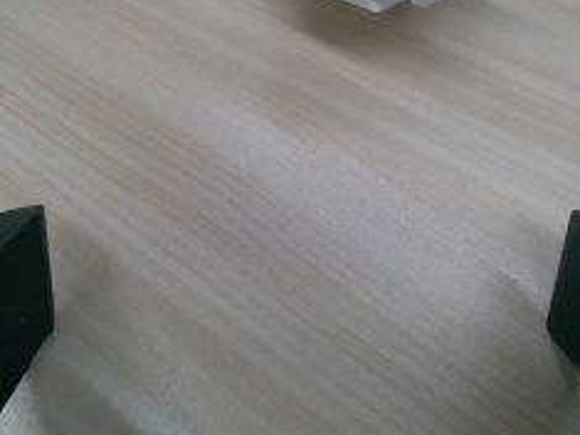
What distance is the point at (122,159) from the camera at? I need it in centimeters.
11.0 centimetres
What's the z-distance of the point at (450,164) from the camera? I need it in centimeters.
11.6 centimetres
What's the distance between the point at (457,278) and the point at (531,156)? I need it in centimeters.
3.4 centimetres
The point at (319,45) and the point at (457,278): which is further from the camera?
the point at (319,45)
